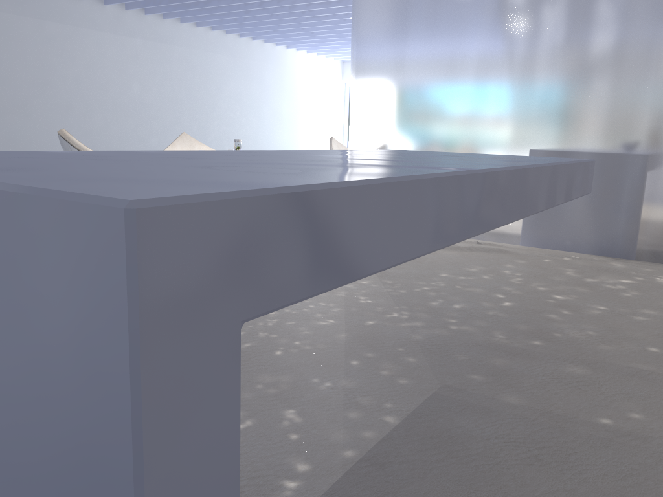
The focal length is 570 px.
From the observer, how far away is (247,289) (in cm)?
28

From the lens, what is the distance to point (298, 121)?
12170 mm

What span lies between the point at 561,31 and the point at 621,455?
1.78 meters

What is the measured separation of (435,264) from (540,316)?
53 cm

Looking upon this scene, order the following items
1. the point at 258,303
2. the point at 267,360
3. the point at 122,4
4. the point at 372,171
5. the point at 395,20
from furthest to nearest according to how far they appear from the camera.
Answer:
the point at 122,4, the point at 395,20, the point at 267,360, the point at 372,171, the point at 258,303

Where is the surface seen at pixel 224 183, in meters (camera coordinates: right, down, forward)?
(-0.06, -0.03, 0.30)

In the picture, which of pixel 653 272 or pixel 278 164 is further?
pixel 653 272

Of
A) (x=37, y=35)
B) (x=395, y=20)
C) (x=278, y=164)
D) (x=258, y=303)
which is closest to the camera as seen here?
(x=258, y=303)

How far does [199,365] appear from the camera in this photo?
258mm

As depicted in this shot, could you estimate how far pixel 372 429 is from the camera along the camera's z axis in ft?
2.46

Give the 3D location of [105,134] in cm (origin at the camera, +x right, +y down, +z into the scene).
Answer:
(-328, -166, 834)

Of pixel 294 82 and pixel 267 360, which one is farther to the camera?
pixel 294 82

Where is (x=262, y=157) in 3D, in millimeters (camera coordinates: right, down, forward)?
(-77, -101, 638)

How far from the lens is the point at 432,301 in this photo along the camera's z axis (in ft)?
4.34

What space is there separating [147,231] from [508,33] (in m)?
2.27

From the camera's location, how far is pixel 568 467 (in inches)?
26.4

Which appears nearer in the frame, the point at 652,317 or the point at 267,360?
the point at 267,360

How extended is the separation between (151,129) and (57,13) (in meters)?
2.06

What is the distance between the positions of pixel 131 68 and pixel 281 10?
2418 mm

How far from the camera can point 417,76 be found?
2419 millimetres

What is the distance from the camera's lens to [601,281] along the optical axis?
1606mm

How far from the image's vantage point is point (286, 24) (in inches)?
353

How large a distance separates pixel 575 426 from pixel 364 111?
6.64 ft
